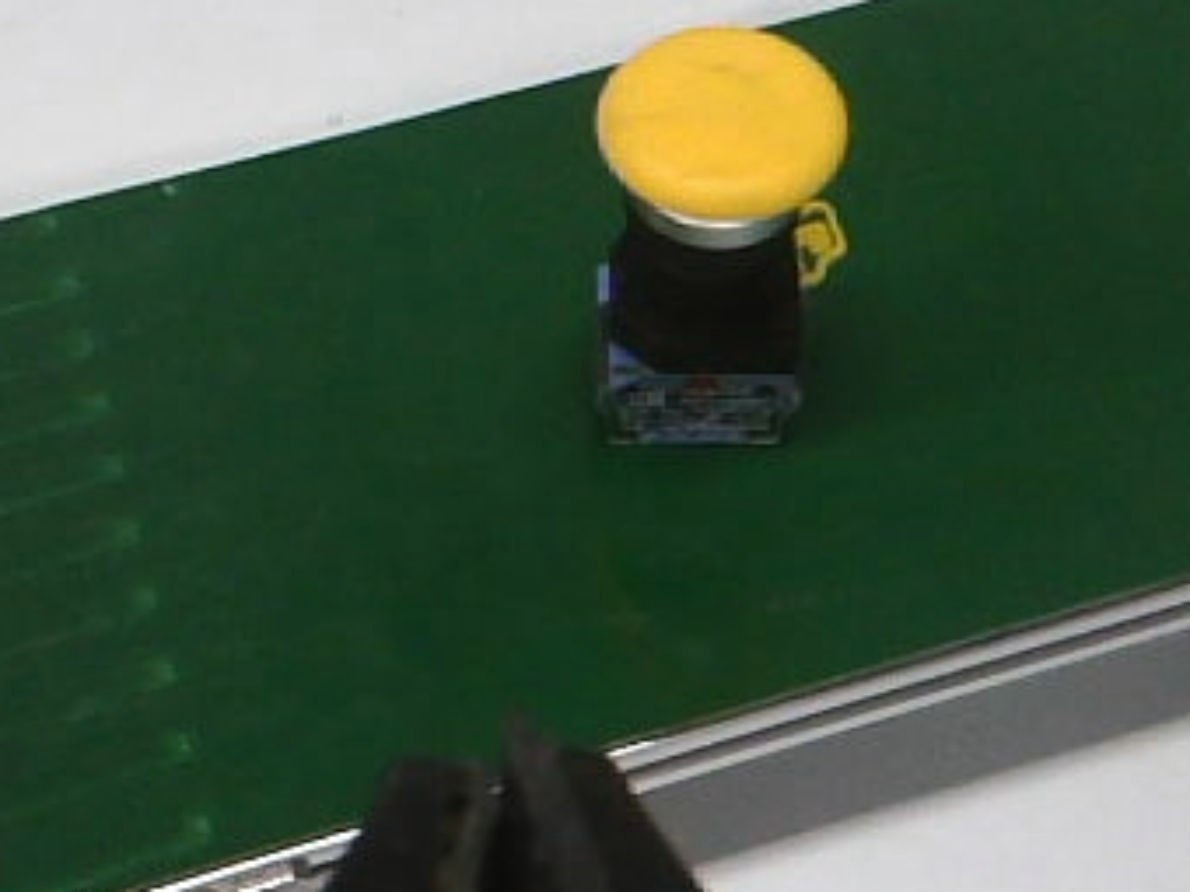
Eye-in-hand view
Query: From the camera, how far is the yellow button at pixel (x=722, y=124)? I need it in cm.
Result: It's roughly 25.6 cm from the lens.
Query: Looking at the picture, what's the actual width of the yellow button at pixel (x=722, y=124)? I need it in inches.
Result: Somewhere near 1.4 in.
